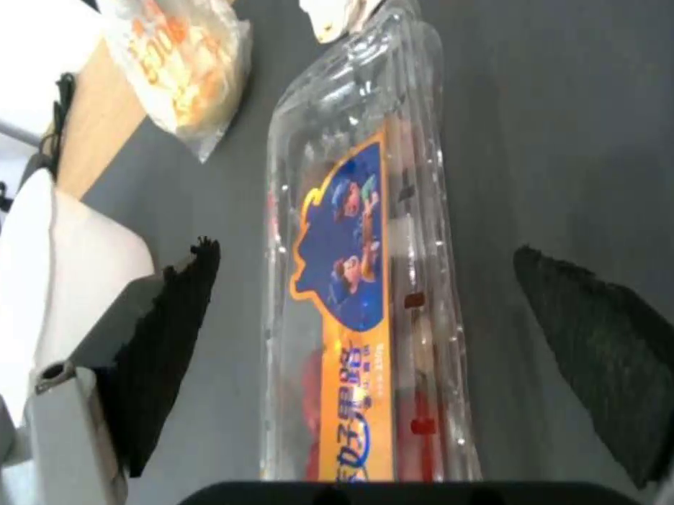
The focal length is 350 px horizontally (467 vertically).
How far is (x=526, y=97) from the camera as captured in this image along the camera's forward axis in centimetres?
15.8

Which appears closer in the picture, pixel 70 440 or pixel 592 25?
pixel 70 440

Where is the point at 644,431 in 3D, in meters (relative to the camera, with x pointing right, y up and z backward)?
(0.064, -0.028, -0.073)

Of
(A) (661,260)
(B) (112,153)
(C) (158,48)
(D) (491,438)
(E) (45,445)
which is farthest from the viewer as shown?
(B) (112,153)

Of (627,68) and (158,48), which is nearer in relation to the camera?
(627,68)

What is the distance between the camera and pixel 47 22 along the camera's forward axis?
2.109 feet

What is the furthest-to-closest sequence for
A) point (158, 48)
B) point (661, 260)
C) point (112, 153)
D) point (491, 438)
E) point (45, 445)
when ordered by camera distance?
point (112, 153) → point (158, 48) → point (491, 438) → point (661, 260) → point (45, 445)

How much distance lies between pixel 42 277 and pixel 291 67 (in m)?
0.21

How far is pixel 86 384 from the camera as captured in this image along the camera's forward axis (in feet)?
0.24

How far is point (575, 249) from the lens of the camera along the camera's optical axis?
0.448 ft

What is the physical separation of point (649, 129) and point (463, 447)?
116 millimetres

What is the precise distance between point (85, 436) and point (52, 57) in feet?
2.86

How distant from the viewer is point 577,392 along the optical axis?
0.09 m

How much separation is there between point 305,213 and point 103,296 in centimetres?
20.3

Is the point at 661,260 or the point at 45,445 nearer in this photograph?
the point at 45,445

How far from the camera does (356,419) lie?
139mm

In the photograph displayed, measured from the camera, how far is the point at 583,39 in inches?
5.81

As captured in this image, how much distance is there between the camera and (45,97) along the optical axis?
2.495 ft

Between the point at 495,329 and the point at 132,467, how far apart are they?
134 mm

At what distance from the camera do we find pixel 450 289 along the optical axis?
16.2 centimetres

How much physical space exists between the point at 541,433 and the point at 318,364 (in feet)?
0.30

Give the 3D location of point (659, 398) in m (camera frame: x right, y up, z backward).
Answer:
(0.065, -0.022, -0.070)

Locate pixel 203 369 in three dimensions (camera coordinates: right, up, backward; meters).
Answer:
(-0.100, -0.066, -0.263)
